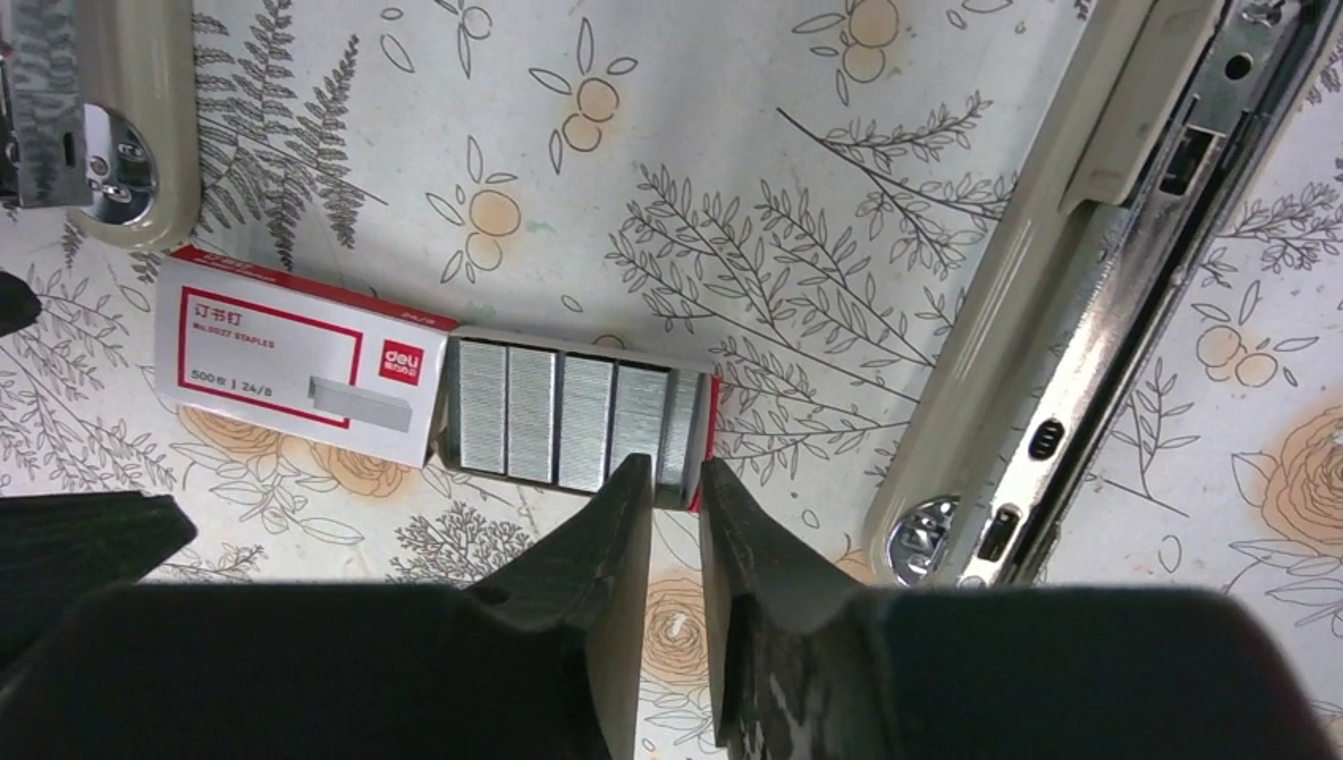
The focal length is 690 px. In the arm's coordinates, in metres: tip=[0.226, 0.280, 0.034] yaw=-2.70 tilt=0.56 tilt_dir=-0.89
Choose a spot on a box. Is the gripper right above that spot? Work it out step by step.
Box: pixel (309, 360)
Going straight down, the gripper lands at: (687, 436)
Error right in the picture ≈ -0.094 m
Error up in the picture ≈ 0.018 m
Picture right, in the arm's axes = (cos(yaw), sin(yaw)) = (cos(-2.70), sin(-2.70)) = (-0.904, -0.427)
Picture up, in the arm's axes = (-sin(yaw), cos(yaw)) = (0.427, -0.904)
Move = error right × picture right + error up × picture up = -0.094 × (-0.904, -0.427) + 0.018 × (0.427, -0.904) = (0.093, 0.024) m
New position = tip + move = (0.226, 0.280) + (0.093, 0.024) = (0.319, 0.304) m
Length of the move = √(0.093² + 0.024²) = 0.096 m
Lined up (within 0.02 m)? 0.096 ≥ 0.02, so no
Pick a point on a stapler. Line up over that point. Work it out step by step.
Stapler: pixel (100, 157)
Going straight down, the gripper lands at: (687, 436)
Error right in the picture ≈ -0.142 m
Error up in the picture ≈ 0.066 m
Picture right, in the arm's axes = (cos(yaw), sin(yaw)) = (cos(-2.70), sin(-2.70)) = (-0.904, -0.427)
Picture up, in the arm's axes = (-sin(yaw), cos(yaw)) = (0.427, -0.904)
Move = error right × picture right + error up × picture up = -0.142 × (-0.904, -0.427) + 0.066 × (0.427, -0.904) = (0.157, 0.001) m
New position = tip + move = (0.226, 0.280) + (0.157, 0.001) = (0.383, 0.281) m
Length of the move = √(0.157² + 0.001²) = 0.157 m
Lined up before the move (within 0.02 m)? 0.157 ≥ 0.02, so no
